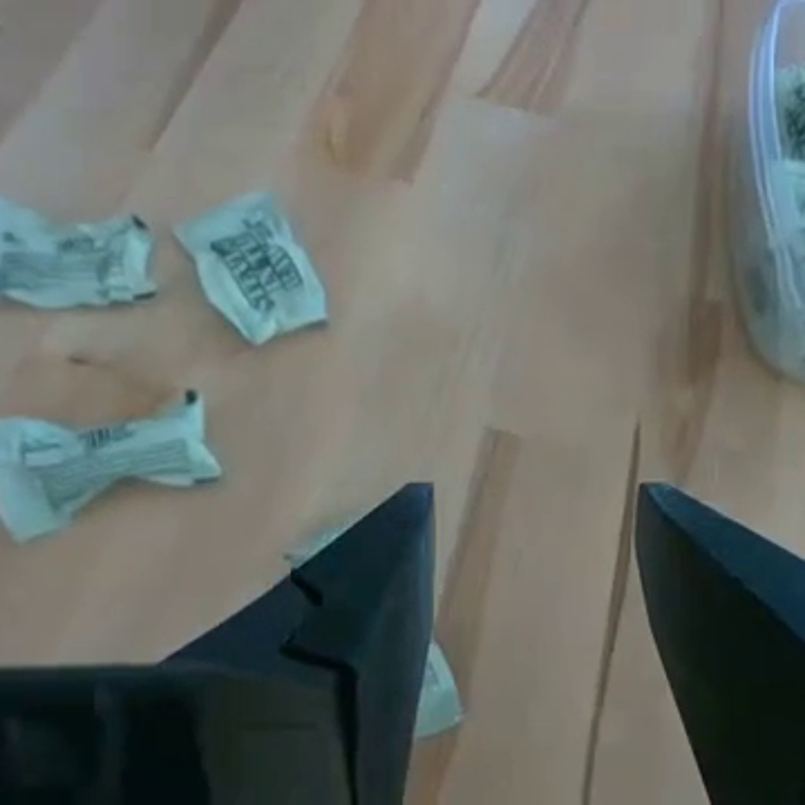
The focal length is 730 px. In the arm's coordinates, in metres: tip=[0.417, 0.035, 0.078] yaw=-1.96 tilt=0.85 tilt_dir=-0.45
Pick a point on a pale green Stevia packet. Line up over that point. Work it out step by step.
Pale green Stevia packet: at (48, 461)
Where the gripper would land: (502, 633)
Gap right in the picture: about -0.116 m
Gap up in the picture: about 0.038 m
Picture right, in the arm's axes = (cos(yaw), sin(yaw)) = (cos(-1.96), sin(-1.96)) = (-0.379, -0.925)
Picture up, in the arm's axes = (-sin(yaw), cos(yaw)) = (0.925, -0.379)
Move = gap right * picture right + gap up * picture up = -0.116 * (-0.379, -0.925) + 0.038 * (0.925, -0.379) = (0.079, 0.093) m
Target = tip + move = (0.417, 0.035) + (0.079, 0.093) = (0.496, 0.128) m
Length of the move = sqrt(0.079^2 + 0.093^2) = 0.122 m
Lined up before moving (within 0.02 m)? 0.122 >= 0.02, so no
